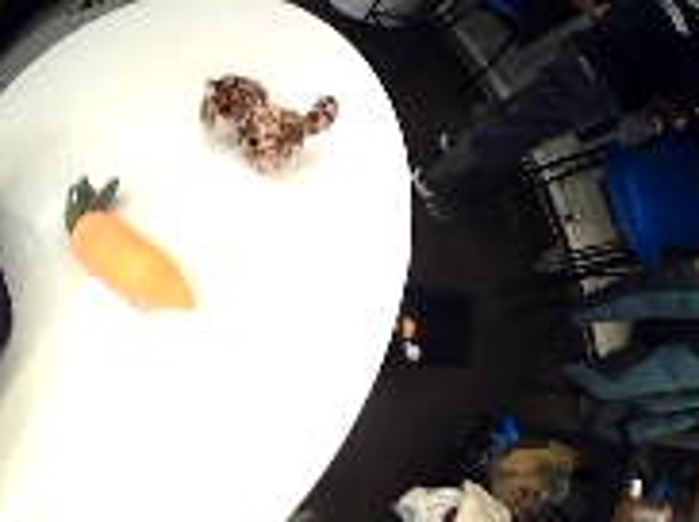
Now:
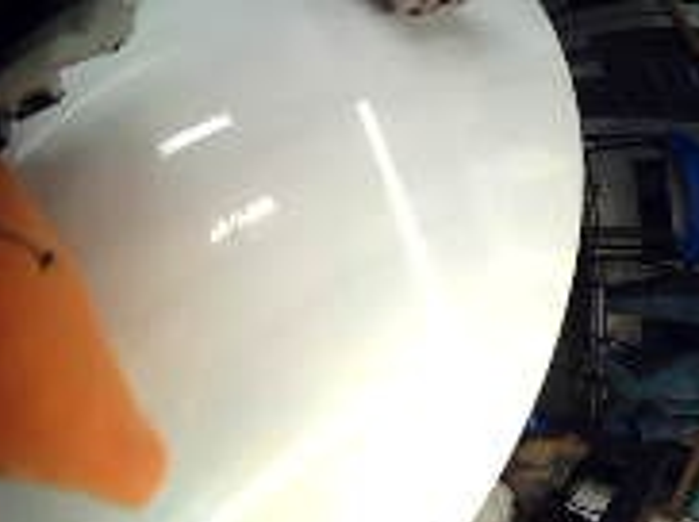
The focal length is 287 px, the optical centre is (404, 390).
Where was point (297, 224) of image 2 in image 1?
[225, 272]
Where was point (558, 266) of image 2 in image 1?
[380, 270]
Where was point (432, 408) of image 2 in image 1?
[289, 343]
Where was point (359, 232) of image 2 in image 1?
[247, 271]
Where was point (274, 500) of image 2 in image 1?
[213, 374]
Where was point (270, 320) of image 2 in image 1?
[216, 303]
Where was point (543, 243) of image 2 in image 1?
[361, 260]
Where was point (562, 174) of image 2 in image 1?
[379, 217]
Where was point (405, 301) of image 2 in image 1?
[269, 295]
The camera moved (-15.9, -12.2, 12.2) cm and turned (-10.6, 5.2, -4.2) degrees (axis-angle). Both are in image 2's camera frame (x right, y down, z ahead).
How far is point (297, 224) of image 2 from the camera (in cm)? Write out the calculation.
In image 1: (225, 272)
Lens distortion: too large to triangulate
Depth ≈ 8.7 cm
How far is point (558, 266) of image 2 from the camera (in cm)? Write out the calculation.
In image 1: (380, 270)
Lens distortion: too large to triangulate
Depth ≈ 18.3 cm
